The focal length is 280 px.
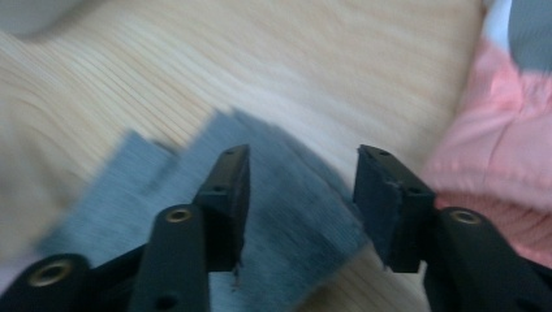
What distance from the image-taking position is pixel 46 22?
0.210 m

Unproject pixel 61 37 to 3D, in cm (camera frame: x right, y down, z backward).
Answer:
(-16.4, -9.1, -21.6)

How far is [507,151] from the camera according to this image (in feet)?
0.300

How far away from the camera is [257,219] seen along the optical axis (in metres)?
0.105

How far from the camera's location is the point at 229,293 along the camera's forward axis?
0.103 meters

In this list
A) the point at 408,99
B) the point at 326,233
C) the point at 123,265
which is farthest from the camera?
the point at 408,99

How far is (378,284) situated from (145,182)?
4.40 inches

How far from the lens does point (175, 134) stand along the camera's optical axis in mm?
163

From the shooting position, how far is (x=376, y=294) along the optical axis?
0.115 metres

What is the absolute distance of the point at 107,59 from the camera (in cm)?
19.8

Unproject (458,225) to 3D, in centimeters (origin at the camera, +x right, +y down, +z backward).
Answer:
(4.1, 1.6, -6.4)

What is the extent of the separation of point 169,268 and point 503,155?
10.3 cm

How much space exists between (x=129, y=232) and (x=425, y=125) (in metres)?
0.149

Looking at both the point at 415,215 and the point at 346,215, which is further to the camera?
the point at 346,215

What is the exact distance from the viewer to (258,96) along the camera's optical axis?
16.5 cm

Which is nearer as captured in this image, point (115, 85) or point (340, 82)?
point (340, 82)

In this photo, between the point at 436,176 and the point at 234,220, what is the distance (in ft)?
0.244
